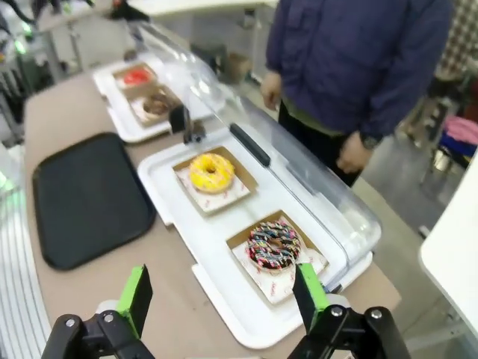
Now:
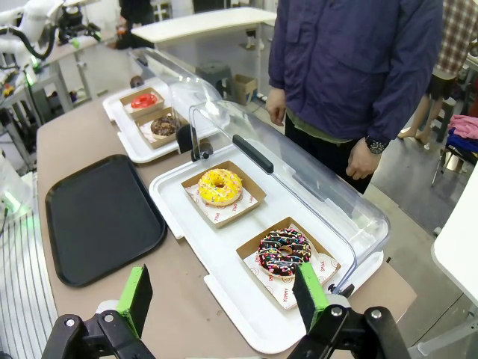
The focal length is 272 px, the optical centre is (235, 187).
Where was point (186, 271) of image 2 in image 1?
[173, 259]
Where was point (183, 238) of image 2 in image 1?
[172, 224]
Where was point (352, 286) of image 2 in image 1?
[340, 284]
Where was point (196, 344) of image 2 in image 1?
[182, 334]
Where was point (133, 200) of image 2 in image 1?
[121, 181]
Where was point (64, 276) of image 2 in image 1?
[49, 258]
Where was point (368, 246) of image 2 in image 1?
[360, 248]
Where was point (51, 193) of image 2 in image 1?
[38, 169]
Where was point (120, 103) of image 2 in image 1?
[112, 77]
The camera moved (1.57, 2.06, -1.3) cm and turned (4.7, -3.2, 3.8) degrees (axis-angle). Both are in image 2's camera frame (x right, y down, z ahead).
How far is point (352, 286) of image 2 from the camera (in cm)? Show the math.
In image 1: (340, 284)
Lens distortion: too large to triangulate
Depth ≈ 38.1 cm
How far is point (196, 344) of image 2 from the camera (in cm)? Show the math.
In image 1: (182, 334)
Lens distortion: too large to triangulate
Depth ≈ 40.0 cm
